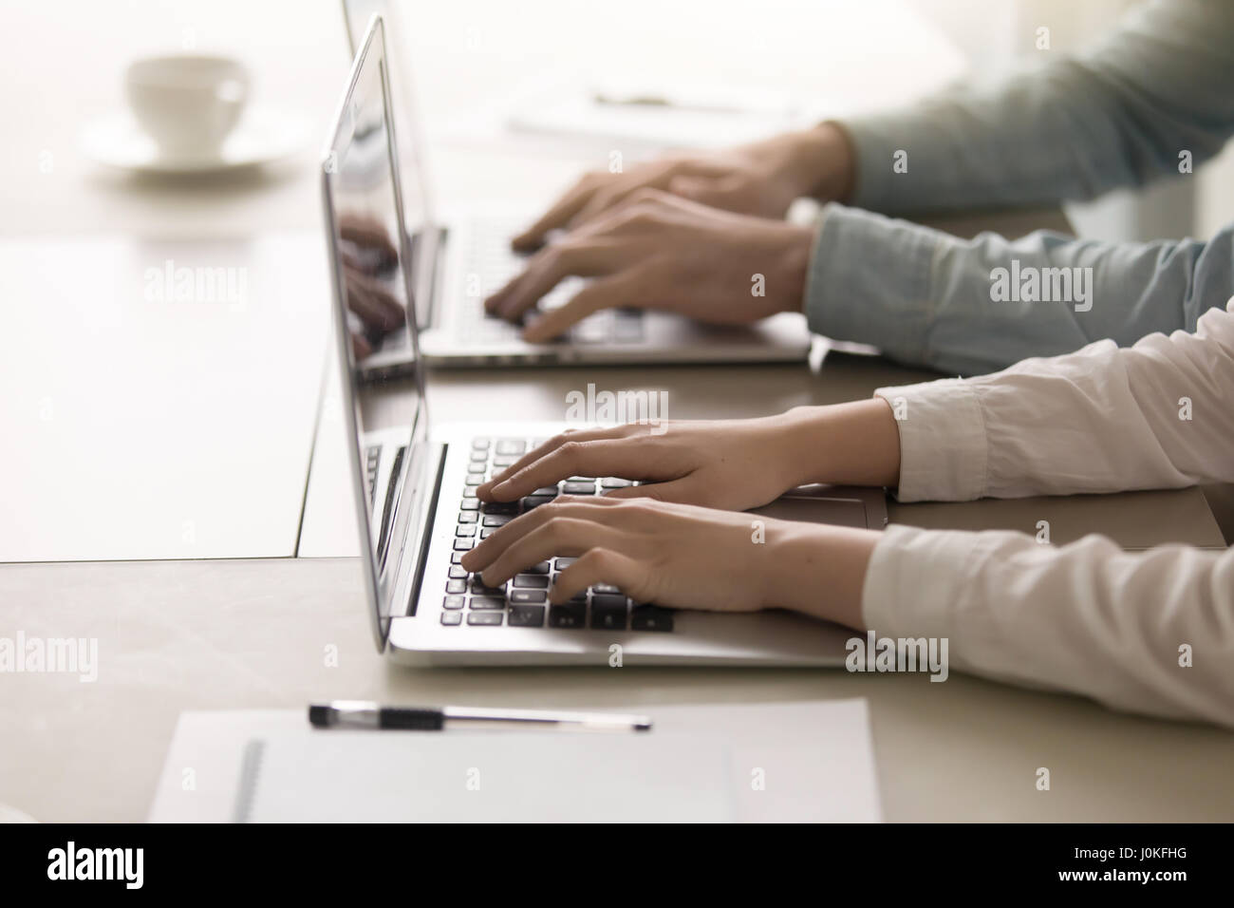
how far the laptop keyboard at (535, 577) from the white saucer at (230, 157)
Around 24.0 inches.
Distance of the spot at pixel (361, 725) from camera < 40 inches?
Yep.
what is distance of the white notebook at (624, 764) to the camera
Around 29.8 inches.
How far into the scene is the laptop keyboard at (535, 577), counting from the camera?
Around 33.5 inches.
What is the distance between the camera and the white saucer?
Around 53.1 inches.
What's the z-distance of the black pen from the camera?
Around 30.5 inches.
